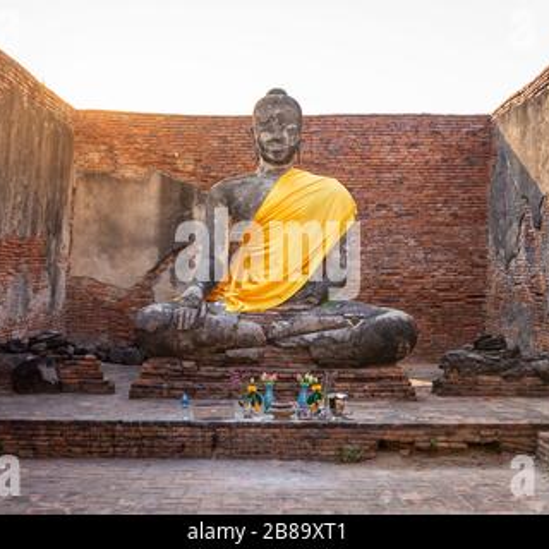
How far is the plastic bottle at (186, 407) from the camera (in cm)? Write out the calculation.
Edge pixels: (186, 391), (186, 420)
Real size: about 22.3 cm
Size in the image = 420 - 391 = 29 px
Focal length: about 720 px
Distance = focal length * real size / size in the image = 720 * 22.3 / 29 = 553.7 cm
